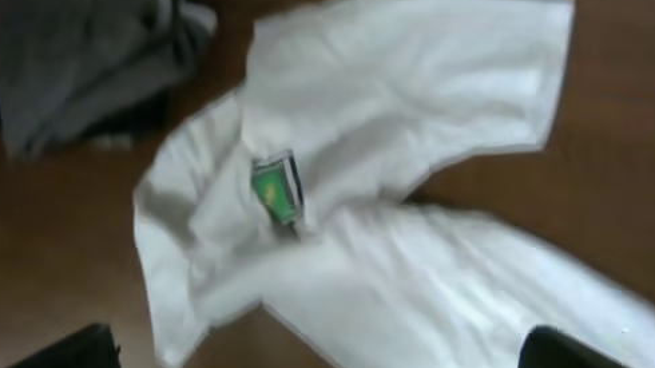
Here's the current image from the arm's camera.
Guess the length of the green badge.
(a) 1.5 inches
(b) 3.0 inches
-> (b) 3.0 inches
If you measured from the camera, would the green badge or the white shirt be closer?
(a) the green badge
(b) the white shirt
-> (b) the white shirt
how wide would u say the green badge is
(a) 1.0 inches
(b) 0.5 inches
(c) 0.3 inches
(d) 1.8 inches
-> (d) 1.8 inches
